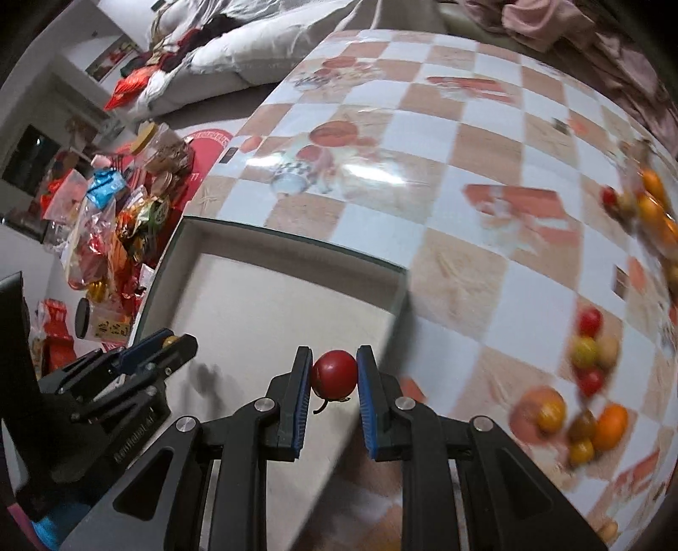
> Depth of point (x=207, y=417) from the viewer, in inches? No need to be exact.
Approx. 7 in.
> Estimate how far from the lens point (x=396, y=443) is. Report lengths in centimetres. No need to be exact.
Approx. 6 cm.
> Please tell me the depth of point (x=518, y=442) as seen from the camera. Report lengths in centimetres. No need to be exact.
Approx. 12 cm.
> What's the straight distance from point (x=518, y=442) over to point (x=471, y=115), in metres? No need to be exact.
Approx. 0.29 m.
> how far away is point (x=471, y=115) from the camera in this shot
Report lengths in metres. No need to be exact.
Approx. 0.19 m.
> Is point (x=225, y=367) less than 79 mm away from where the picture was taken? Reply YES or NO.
NO.
